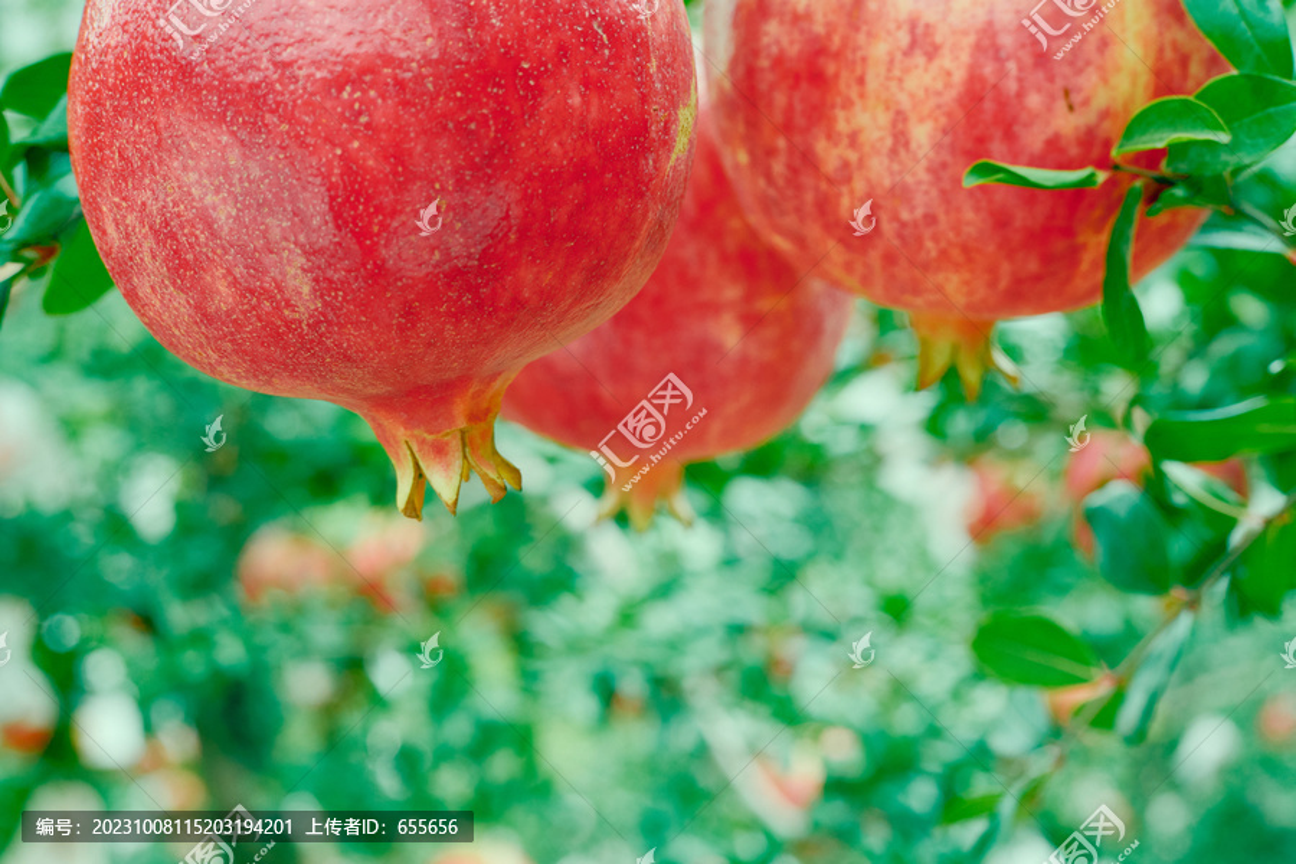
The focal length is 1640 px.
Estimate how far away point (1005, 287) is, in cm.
30.9
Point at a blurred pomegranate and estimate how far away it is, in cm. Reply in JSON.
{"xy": [694, 342], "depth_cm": 35.4}
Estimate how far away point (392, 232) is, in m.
0.245
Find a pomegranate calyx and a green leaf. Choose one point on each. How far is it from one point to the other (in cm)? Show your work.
Pomegranate calyx: at (448, 465), depth ≈ 28.4 cm
Green leaf: at (1121, 284), depth ≈ 29.0 cm
Difference across the image ≈ 12.2 cm
Depth difference = 29.0 - 28.4 = 0.6 cm
Distance = √(difference across the image² + depth difference²) = √(12.2² + 0.6²) = 12.2 cm
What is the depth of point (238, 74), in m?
0.239
